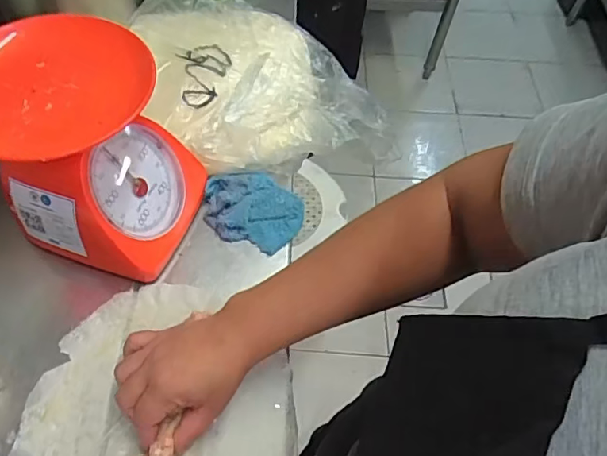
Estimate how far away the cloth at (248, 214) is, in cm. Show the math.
Endpoints: (204, 214), (304, 214)
Real size ~ 10.1 cm
Size in pixels = 304 - 204 = 100 px
Focal length ~ 530 px
Depth = focal length * real size / size in pixels = 530 * 10.1 / 100 = 53.5 cm
